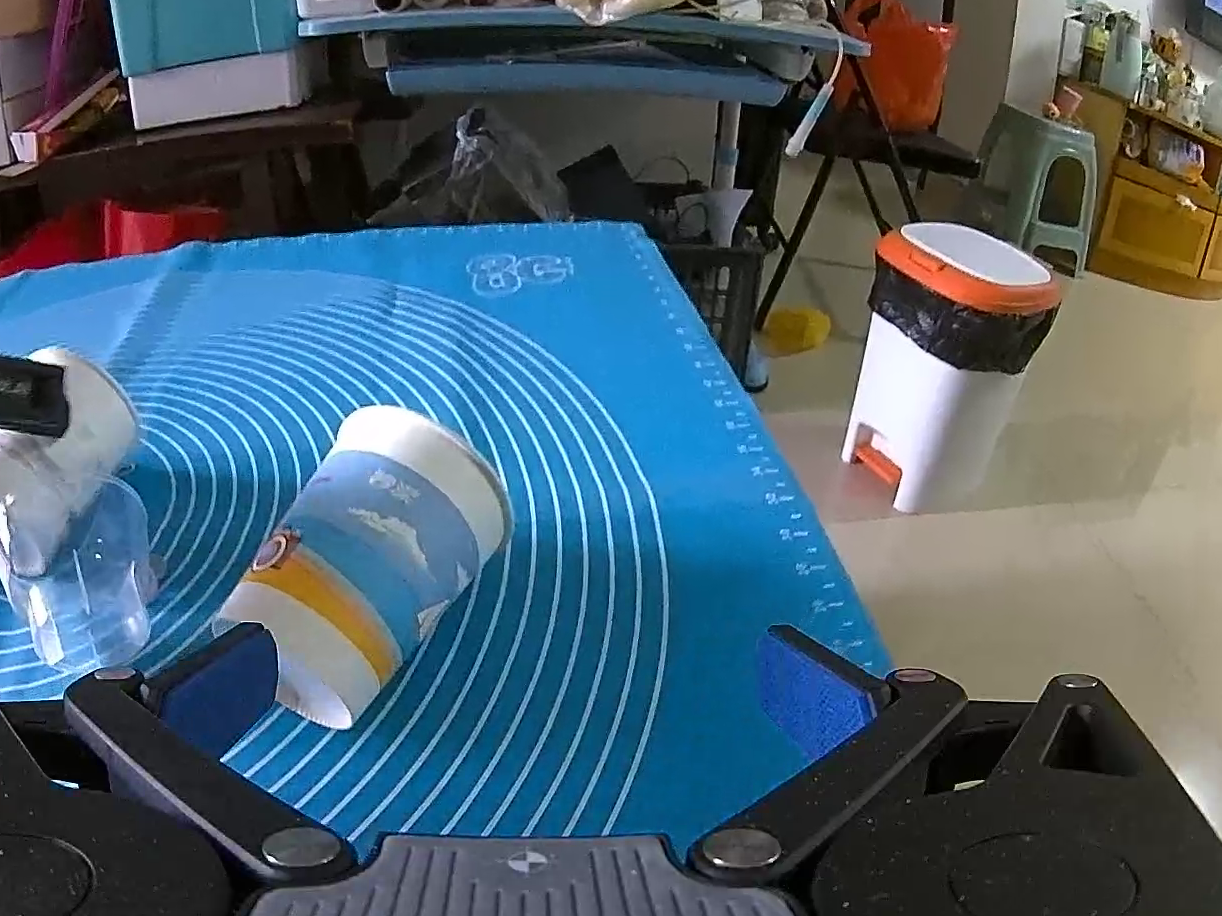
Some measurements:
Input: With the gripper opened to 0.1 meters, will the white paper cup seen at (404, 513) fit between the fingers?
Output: yes
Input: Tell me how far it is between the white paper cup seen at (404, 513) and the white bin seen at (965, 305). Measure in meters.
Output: About 0.782 meters, straight-line.
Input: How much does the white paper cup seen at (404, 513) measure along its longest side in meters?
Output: Around 0.093 meters long.
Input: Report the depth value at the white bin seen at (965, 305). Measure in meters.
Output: 0.743 meters or so.
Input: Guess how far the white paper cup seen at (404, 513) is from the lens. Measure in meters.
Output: Around 0.205 meters.
